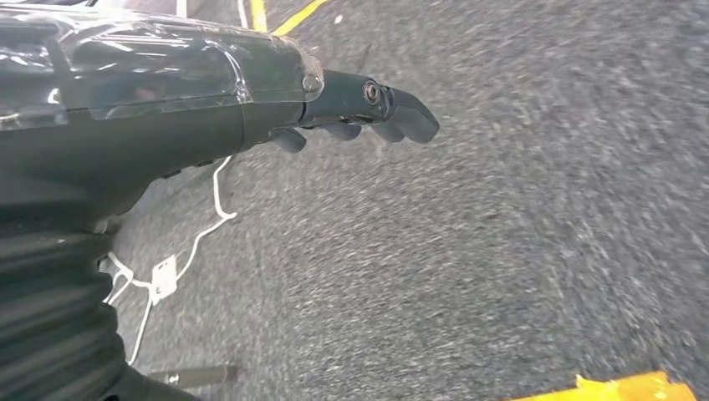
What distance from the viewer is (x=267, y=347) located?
1.031ft

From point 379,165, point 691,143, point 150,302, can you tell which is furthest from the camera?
point 150,302

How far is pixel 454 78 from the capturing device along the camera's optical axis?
0.924ft

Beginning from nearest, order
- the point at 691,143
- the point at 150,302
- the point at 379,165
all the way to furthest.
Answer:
the point at 691,143 → the point at 379,165 → the point at 150,302

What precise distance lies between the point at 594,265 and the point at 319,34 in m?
0.320

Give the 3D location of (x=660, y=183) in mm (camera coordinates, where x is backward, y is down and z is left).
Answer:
(-201, -12, -172)

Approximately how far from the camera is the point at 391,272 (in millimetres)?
272

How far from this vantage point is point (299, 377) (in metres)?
0.292

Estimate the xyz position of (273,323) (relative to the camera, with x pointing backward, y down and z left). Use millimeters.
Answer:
(-317, 106, 73)

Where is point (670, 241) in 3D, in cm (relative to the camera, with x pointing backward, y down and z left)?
(-19.3, 2.1, -17.1)

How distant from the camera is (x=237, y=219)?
37.0 centimetres

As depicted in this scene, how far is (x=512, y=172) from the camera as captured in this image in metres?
0.244

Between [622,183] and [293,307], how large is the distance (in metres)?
0.254

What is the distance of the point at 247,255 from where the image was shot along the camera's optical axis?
35.2 cm

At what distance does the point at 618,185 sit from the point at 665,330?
8.1 cm

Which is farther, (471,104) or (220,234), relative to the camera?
(220,234)

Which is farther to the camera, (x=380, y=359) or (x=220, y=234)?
(x=220, y=234)

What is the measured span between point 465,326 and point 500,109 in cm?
15.4

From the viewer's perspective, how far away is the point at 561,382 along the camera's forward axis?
8.01 inches

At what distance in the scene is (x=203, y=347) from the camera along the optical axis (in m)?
0.354

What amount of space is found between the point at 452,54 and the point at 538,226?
0.151 meters

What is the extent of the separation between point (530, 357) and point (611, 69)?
0.188 metres

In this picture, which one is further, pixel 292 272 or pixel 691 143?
pixel 292 272
